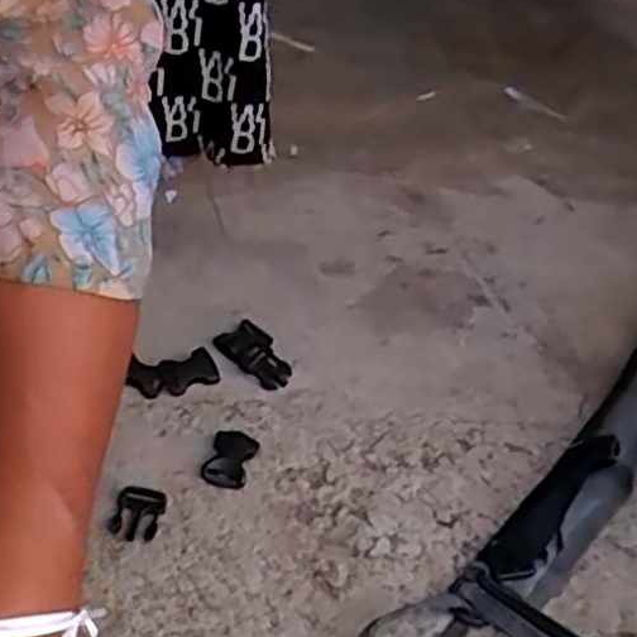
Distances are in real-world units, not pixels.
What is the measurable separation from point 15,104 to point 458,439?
356 mm

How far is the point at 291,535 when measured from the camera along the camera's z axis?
18.83 inches

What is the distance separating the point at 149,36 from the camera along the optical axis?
310 mm

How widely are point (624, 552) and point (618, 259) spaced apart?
0.274 metres

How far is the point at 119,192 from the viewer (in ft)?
0.946

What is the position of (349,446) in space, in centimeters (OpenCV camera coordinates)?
(1.9, 7.9, 53.1)

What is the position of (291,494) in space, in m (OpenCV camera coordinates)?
(-0.016, 0.103, 0.498)

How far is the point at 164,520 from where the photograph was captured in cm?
46.7

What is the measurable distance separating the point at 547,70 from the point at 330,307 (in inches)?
22.01

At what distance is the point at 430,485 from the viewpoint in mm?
516

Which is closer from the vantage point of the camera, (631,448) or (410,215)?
(631,448)

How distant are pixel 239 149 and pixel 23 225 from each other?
0.918 feet

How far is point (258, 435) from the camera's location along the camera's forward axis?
0.522m

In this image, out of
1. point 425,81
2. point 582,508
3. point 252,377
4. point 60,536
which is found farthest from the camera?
point 425,81

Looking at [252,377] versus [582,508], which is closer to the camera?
[582,508]

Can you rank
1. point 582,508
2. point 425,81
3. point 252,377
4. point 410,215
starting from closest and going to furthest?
point 582,508 → point 252,377 → point 410,215 → point 425,81

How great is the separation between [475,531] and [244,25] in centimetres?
31.1

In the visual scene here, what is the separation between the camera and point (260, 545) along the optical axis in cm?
46.9

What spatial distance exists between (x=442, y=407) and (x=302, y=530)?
0.452 ft

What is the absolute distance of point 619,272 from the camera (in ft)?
2.272

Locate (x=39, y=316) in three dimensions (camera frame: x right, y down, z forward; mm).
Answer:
(-87, 0, 263)

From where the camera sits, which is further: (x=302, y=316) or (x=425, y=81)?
(x=425, y=81)

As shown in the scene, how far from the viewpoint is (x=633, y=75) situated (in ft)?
3.260
